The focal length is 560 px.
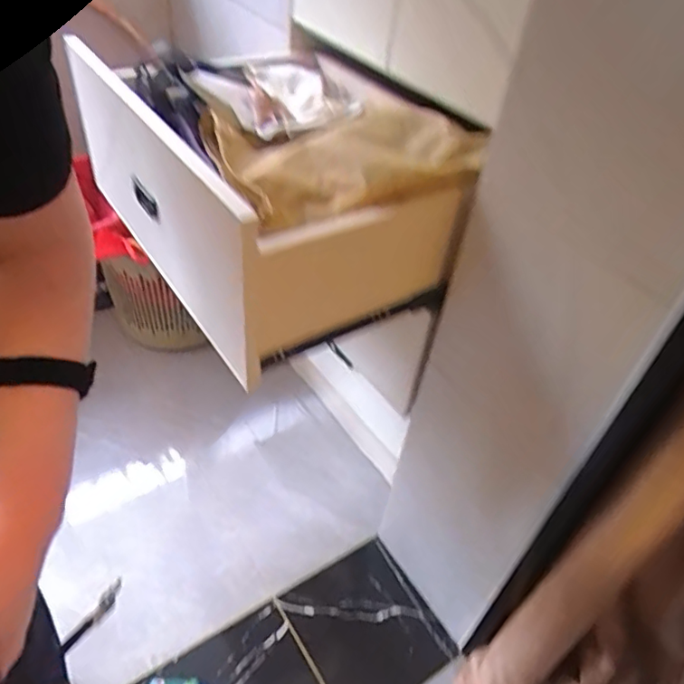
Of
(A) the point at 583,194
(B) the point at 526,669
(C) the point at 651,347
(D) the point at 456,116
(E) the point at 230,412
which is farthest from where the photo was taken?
(E) the point at 230,412

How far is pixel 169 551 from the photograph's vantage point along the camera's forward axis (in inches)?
48.85

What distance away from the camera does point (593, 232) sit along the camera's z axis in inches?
20.54

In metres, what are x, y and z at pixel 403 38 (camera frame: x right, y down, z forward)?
(0.105, -0.514, 0.954)

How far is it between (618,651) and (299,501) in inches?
28.15

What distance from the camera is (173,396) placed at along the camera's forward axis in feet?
5.09

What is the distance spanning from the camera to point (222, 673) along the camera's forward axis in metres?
1.08

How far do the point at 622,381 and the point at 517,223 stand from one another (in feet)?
0.72

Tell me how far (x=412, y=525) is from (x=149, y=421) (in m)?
0.74

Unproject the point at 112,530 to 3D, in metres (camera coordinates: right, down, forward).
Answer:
(-0.505, 0.415, 1.241)

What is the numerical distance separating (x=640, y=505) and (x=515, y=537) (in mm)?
246

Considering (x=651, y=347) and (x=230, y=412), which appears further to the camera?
(x=230, y=412)

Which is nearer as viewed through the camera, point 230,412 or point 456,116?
point 456,116

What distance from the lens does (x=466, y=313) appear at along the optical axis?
0.81 metres

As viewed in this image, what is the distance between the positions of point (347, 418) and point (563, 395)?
817mm

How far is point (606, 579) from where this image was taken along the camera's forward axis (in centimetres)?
87.3

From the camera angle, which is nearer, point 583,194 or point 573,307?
point 583,194

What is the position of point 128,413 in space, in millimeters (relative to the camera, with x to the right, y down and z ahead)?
(-558, 185, 1470)

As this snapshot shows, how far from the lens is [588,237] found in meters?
0.53

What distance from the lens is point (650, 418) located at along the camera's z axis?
0.66 metres

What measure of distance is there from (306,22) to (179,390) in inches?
38.25

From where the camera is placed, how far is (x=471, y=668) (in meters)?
1.03

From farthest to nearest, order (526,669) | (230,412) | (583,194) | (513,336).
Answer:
(230,412), (526,669), (513,336), (583,194)
